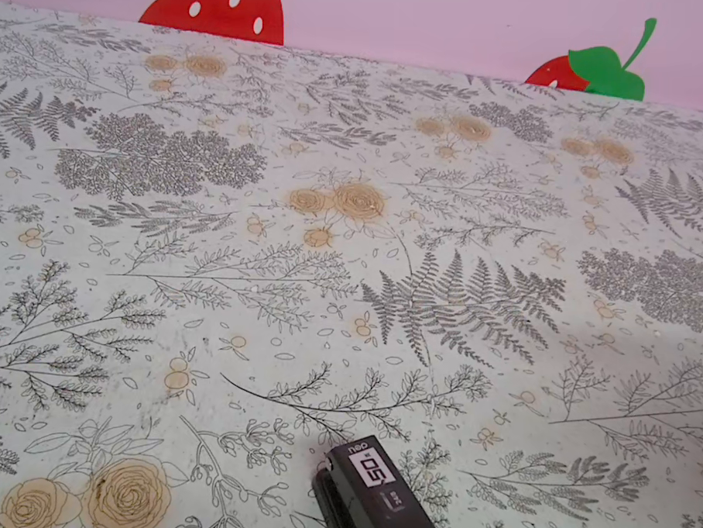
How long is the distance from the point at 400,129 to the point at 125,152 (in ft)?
0.795

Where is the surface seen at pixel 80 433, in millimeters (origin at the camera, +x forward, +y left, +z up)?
(246, 137, -80)

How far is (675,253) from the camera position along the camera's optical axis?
17.65 inches

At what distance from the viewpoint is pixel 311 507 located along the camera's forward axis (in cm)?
24.3

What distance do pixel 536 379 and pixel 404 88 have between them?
0.339m

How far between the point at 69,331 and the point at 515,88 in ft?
1.689

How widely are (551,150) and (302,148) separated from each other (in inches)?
9.73

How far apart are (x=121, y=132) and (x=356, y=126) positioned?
0.660 feet

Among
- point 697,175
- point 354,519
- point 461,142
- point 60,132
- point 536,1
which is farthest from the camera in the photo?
point 536,1

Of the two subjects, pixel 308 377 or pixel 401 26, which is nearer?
pixel 308 377

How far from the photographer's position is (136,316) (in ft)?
0.991

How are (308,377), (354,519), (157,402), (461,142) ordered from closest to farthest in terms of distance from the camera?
(354,519) < (157,402) < (308,377) < (461,142)

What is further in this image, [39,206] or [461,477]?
[39,206]

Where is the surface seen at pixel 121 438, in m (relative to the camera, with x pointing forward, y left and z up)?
(0.248, 0.117, -0.083)

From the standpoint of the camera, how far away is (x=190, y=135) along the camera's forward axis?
44.0 centimetres

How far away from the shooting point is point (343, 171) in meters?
0.443

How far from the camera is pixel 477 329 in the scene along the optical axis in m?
0.347

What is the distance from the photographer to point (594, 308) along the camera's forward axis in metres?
0.383

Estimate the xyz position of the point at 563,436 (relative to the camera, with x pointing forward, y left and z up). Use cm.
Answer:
(30.0, -12.3, -9.6)

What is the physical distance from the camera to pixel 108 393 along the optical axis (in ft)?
0.867

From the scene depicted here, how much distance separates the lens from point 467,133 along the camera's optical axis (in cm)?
52.5

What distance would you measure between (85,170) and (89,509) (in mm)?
246

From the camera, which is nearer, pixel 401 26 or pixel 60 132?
pixel 60 132
